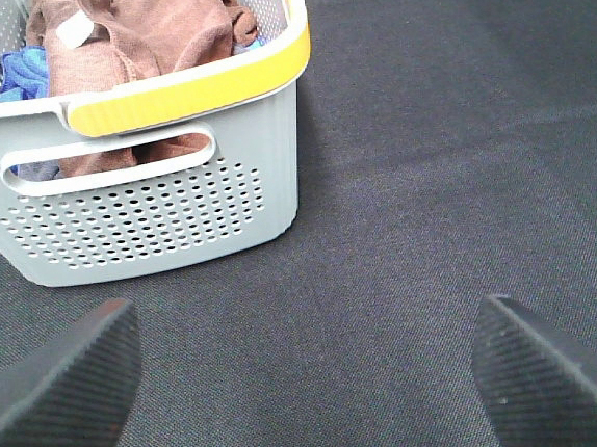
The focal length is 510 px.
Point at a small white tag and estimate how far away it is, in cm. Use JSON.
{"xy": [72, 32], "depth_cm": 47.4}
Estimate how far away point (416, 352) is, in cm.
37.2
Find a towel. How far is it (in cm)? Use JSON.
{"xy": [85, 72], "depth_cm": 44.7}
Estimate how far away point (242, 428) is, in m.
0.343
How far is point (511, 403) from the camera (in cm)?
10.4
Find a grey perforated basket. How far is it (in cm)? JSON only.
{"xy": [151, 224], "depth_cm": 36.7}
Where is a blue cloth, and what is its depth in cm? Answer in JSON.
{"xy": [22, 72], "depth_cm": 47.0}
